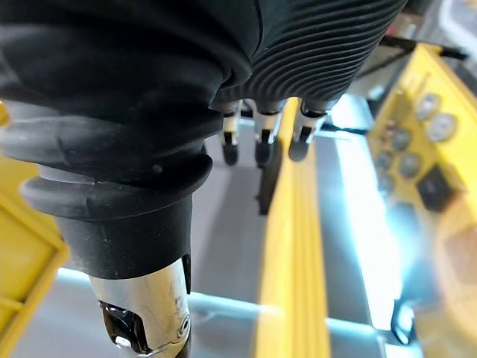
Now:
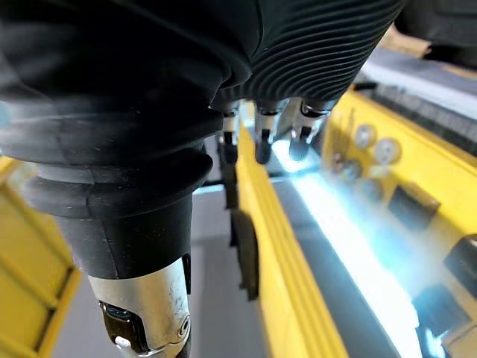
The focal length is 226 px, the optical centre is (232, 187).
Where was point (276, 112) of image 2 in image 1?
on the gripper
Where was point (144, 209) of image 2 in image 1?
on the gripper
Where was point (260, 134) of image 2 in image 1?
on the gripper
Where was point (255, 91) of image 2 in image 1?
on the gripper
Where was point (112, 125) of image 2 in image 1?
on the gripper
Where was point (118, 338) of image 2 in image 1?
on the gripper
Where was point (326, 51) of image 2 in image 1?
on the gripper
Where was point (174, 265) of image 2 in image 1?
on the gripper
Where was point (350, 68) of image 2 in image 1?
on the gripper
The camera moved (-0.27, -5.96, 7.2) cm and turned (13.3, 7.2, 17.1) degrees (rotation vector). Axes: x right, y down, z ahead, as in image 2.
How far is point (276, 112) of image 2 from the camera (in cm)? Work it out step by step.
Match in image 1: it moves with the camera, so can't triangulate
Estimated depth ≈ 15.2 cm
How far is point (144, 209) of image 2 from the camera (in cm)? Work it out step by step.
Match in image 1: it moves with the camera, so can't triangulate
Estimated depth ≈ 6.2 cm
